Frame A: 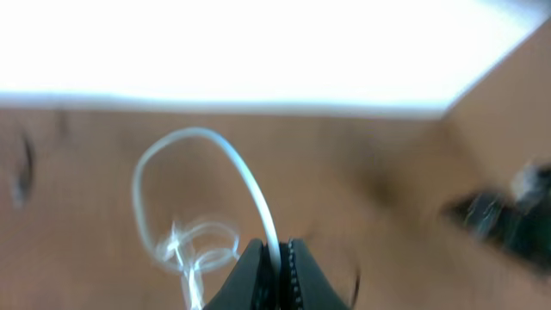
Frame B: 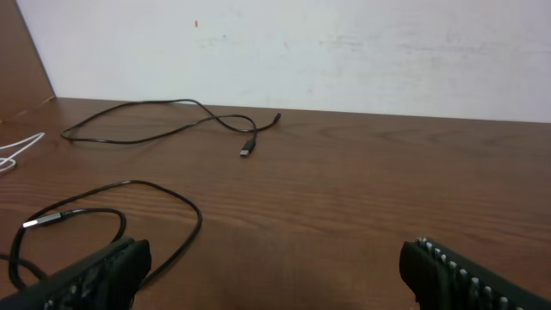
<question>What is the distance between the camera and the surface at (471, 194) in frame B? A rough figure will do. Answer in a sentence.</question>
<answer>Relative to the camera, the surface at (471, 194) in frame B sits at a depth of 382 mm.</answer>
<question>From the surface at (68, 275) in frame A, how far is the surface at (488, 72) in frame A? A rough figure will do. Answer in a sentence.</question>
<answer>The Euclidean distance from the surface at (68, 275) in frame A to the surface at (488, 72) in frame A measures 1123 mm.</answer>
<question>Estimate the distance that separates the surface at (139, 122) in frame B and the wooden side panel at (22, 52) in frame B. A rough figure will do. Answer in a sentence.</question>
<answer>The real-world distance between the surface at (139, 122) in frame B and the wooden side panel at (22, 52) in frame B is approximately 288 mm.</answer>
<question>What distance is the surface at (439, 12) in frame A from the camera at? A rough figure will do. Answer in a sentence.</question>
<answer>From the lens, the surface at (439, 12) in frame A is about 603 mm away.</answer>
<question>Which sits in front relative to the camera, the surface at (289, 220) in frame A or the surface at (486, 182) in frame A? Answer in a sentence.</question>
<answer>When the surface at (289, 220) in frame A and the surface at (486, 182) in frame A are compared by distance to the camera, the closer is the surface at (289, 220) in frame A.</answer>
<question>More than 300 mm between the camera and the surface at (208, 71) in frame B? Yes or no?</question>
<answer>yes</answer>
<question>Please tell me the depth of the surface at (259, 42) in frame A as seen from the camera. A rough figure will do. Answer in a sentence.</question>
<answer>The surface at (259, 42) in frame A lies at roughly 534 mm from the camera.</answer>
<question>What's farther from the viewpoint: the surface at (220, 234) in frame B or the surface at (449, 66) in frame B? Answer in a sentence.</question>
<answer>Of the surface at (220, 234) in frame B and the surface at (449, 66) in frame B, the one farther from the camera is the surface at (449, 66) in frame B.</answer>
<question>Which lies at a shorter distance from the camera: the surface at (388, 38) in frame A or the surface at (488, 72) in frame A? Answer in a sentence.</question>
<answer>Of the surface at (488, 72) in frame A and the surface at (388, 38) in frame A, the one nearer the lens is the surface at (388, 38) in frame A.</answer>
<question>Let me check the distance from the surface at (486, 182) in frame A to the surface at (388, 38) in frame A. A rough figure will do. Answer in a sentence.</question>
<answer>The actual distance between the surface at (486, 182) in frame A and the surface at (388, 38) in frame A is close to 568 mm.</answer>
